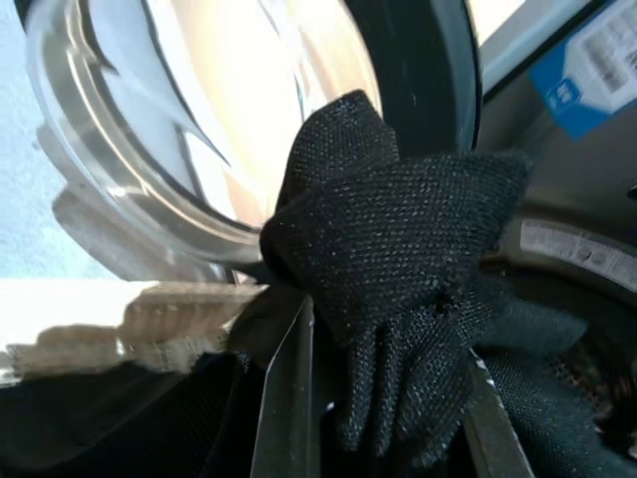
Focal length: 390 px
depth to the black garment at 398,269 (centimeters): 7
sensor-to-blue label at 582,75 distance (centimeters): 24
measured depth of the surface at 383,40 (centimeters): 21
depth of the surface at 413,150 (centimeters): 25
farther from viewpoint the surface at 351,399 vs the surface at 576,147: surface at 576,147
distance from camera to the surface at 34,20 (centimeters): 27
